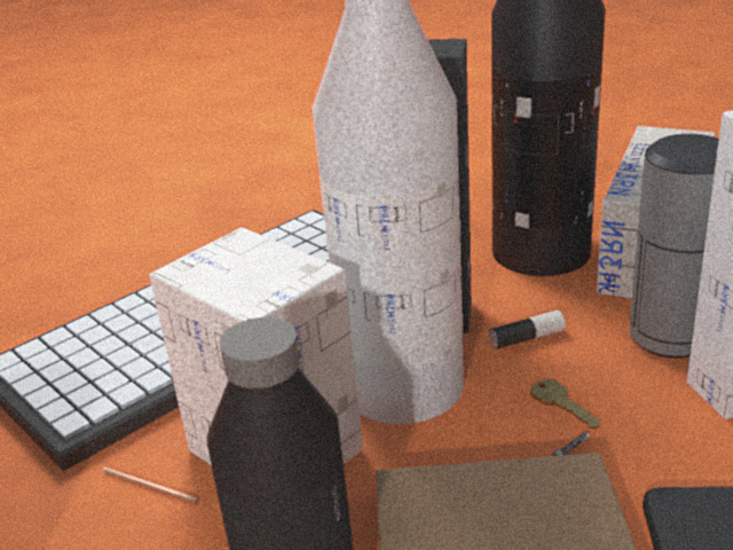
farther of the point at (317, 49) and the bottle at (276, 447):
point at (317, 49)
farther of the point at (291, 306) and the can at (671, 242):
can at (671, 242)
farther of the point at (261, 95) and the key at (559, 398):
point at (261, 95)
farther of the battery at (526, 329) and the point at (236, 276):
battery at (526, 329)
farther of the point at (158, 329) and the point at (219, 543):
point at (158, 329)
the point at (655, 224) depth (from camera) (m):
0.53
